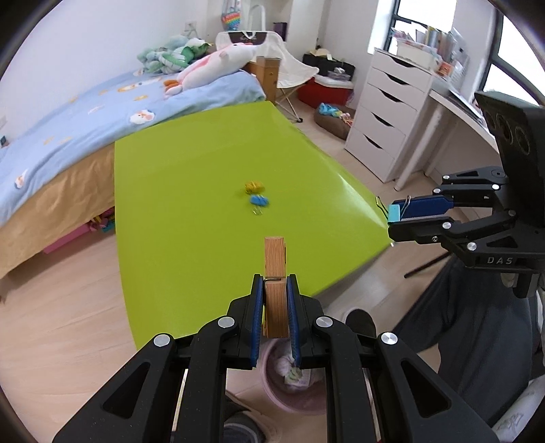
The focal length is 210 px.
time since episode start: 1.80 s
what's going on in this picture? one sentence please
a black gripper holds a thin wooden piece over a bright green table with a few small colourful items on it, in a room with a bed and a white drawer unit.

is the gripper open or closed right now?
closed on a wooden piece

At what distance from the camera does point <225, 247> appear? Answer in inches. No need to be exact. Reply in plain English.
The camera is 11 inches from point <225, 247>.

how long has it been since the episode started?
1.80 s

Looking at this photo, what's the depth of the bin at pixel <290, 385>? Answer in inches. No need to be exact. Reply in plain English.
Approximately 17 inches.

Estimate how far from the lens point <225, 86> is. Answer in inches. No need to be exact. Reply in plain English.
Roughly 22 inches.

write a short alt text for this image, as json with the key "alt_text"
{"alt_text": "view from a gripper over a green table in a bedroom, with a robot arm on the right and a bed on the left"}

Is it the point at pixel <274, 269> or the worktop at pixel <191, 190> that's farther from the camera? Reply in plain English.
Probably the worktop.

